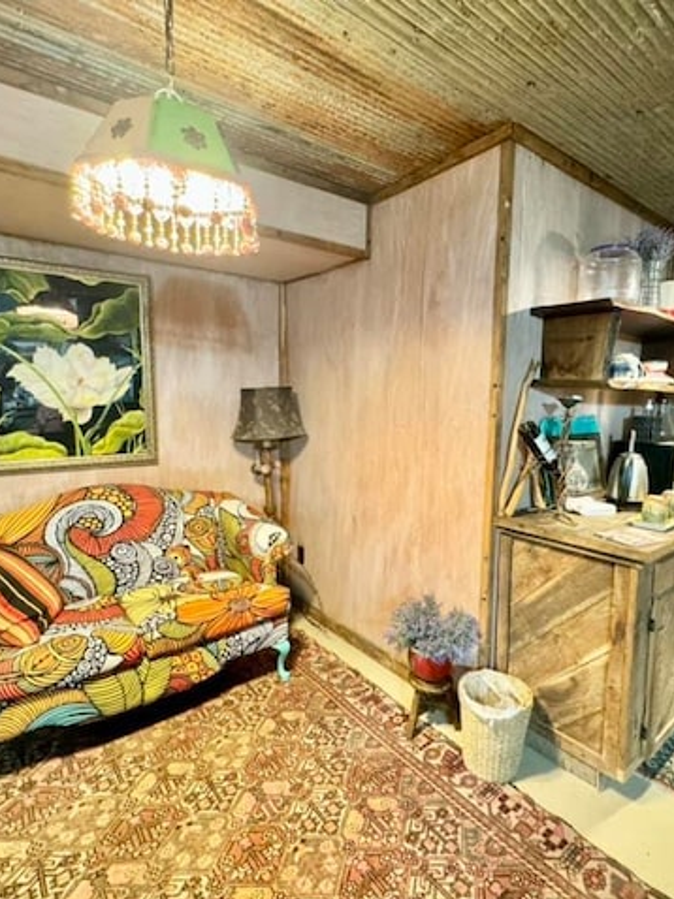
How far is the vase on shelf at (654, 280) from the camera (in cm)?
226.4
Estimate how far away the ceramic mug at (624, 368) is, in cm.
202.9
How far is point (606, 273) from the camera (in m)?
2.160
